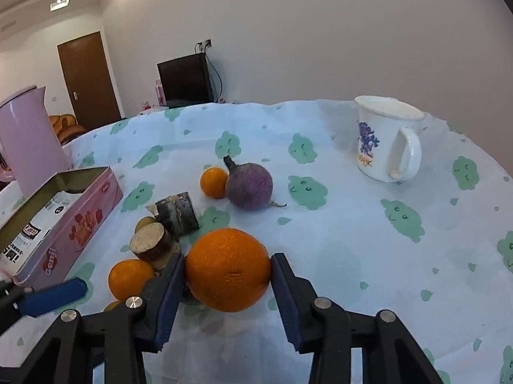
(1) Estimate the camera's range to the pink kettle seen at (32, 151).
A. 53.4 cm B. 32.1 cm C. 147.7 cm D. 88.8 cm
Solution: B. 32.1 cm
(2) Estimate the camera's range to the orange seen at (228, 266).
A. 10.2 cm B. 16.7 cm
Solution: A. 10.2 cm
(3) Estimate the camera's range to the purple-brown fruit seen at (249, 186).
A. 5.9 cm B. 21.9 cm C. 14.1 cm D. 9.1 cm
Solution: B. 21.9 cm
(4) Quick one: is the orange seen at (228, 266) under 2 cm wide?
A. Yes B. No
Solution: B. No
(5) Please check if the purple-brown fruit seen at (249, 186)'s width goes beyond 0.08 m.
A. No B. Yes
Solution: A. No
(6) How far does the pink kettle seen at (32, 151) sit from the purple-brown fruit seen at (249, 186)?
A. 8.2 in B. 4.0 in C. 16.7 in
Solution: C. 16.7 in
